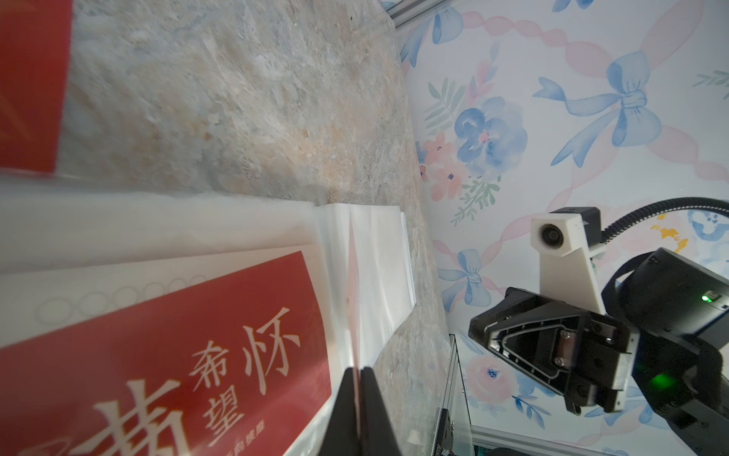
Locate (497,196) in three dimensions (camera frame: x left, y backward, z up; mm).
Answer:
(-307, -564, 74)

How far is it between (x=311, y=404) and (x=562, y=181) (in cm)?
59.3

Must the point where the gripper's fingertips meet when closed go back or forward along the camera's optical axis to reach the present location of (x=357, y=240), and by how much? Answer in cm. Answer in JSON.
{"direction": "forward", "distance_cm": 14.5}

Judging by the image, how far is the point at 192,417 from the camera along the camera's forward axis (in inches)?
3.70

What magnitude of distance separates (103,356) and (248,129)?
5.33 inches

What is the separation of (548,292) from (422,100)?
475mm

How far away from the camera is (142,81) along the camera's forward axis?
119 mm

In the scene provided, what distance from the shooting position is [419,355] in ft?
1.379

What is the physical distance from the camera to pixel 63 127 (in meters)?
0.094

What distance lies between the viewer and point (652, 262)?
0.237 metres

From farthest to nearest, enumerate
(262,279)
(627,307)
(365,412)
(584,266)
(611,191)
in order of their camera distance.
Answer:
(611,191) > (627,307) > (584,266) > (262,279) > (365,412)

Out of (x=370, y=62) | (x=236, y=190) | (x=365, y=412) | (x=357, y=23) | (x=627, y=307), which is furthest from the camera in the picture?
(x=370, y=62)

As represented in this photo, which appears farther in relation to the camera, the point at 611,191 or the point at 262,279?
the point at 611,191

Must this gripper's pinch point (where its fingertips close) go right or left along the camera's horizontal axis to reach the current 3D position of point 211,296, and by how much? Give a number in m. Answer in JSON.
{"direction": "left", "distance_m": 0.063}

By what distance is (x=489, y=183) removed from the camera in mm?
565

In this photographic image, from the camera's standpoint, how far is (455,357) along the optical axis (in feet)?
2.217

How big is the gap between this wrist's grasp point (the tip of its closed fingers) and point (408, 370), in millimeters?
316

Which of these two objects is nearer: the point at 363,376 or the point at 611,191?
the point at 363,376

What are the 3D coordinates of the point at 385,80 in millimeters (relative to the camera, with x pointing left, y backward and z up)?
(-43, -425, 237)

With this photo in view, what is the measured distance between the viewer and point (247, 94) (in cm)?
17.1

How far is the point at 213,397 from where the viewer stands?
0.333ft

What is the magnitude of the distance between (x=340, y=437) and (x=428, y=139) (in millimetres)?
613

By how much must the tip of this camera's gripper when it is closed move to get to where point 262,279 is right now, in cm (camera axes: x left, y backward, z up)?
(5.0, -3.7, 2.7)

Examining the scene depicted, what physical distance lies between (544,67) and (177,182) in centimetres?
62.3

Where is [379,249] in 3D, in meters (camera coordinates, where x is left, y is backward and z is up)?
(-0.023, -0.290, -0.018)

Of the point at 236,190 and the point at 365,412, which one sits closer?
the point at 365,412

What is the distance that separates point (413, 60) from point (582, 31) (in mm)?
299
